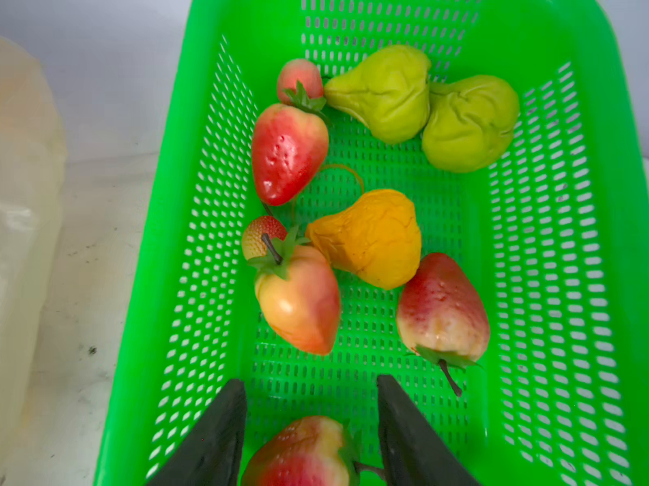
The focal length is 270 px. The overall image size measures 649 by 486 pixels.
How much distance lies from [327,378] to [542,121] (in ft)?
0.77

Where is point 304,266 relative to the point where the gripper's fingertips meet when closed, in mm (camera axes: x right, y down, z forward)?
(-5, -35, 71)

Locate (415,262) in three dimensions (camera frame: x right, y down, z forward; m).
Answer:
(0.060, 0.012, 0.188)

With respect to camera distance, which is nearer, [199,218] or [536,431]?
[199,218]

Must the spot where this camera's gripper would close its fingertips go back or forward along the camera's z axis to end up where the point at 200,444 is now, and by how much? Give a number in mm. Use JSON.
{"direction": "back", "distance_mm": 30}

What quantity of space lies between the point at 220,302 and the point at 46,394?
16.1 cm

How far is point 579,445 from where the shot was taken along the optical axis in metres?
0.17

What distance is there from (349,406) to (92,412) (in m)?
0.20

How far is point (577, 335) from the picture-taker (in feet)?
0.56

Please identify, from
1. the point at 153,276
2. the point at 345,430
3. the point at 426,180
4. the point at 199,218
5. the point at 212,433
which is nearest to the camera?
the point at 212,433

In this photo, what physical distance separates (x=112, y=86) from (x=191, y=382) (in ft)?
0.89

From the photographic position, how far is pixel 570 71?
0.18 m

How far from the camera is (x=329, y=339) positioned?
0.581 ft

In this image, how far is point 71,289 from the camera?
21.6 centimetres

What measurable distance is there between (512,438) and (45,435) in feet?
1.11

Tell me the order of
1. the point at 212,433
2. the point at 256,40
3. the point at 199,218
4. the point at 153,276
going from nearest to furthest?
the point at 212,433
the point at 153,276
the point at 199,218
the point at 256,40

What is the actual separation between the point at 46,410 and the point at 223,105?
253mm

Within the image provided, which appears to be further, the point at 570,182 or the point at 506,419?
the point at 506,419

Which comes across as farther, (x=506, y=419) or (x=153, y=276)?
(x=506, y=419)

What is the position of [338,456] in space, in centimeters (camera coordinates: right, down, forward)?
(0.8, 11.6, 16.2)

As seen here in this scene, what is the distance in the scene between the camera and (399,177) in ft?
0.81

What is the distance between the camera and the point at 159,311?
5.13 inches

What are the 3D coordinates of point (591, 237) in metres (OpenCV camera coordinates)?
(0.154, -0.003, 0.168)

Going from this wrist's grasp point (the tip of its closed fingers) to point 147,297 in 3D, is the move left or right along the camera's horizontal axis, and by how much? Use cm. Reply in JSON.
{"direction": "left", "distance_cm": 7.9}

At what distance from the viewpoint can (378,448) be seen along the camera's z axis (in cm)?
21.1

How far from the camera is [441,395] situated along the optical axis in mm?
221

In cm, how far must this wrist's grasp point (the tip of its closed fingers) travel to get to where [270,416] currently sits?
13.9
